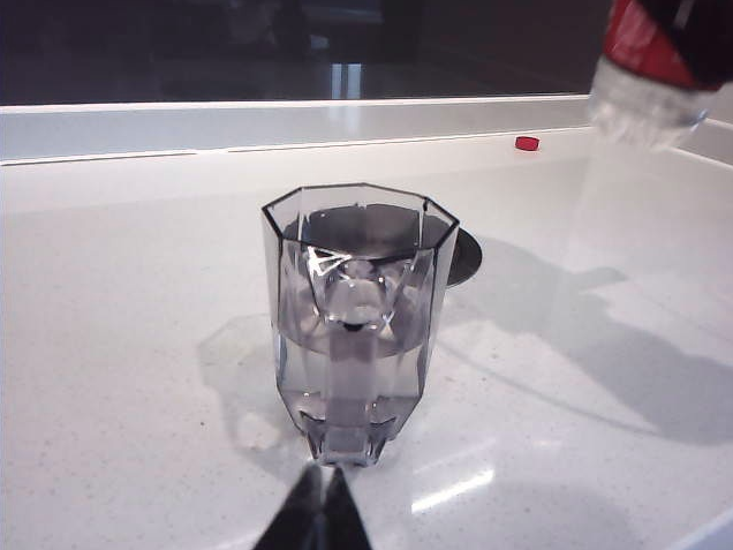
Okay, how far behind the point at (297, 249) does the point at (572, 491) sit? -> 1.5 inches
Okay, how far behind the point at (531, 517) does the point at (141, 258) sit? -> 7.0 inches
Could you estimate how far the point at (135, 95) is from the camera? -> 23.6 inches
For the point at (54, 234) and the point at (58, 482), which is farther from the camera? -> The point at (54, 234)
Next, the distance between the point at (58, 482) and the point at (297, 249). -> 5.6 inches
